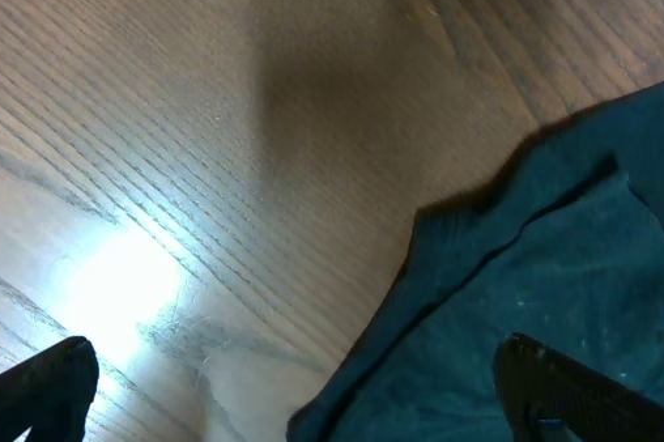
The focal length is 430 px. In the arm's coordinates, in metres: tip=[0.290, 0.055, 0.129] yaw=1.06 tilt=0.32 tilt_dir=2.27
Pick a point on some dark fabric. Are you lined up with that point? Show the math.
Dark fabric: at (571, 266)
Going straight down, the gripper lands at: (265, 227)
Error right in the image: about 0.184 m
Error up in the image: about -0.025 m
Image right, in the arm's axes = (cos(yaw), sin(yaw)) = (cos(1.06), sin(1.06)) = (0.489, 0.872)
Image up, in the arm's axes = (-sin(yaw), cos(yaw)) = (-0.872, 0.489)
Move = error right * image right + error up * image up = 0.184 * (0.489, 0.872) + (-0.025) * (-0.872, 0.489) = (0.112, 0.148) m
Goal = tip + move = (0.290, 0.055) + (0.112, 0.148) = (0.402, 0.203) m
Distance to move = sqrt(0.112^2 + 0.148^2) = 0.186 m
Lined up (within 0.02 m)? 0.186 >= 0.02, so no
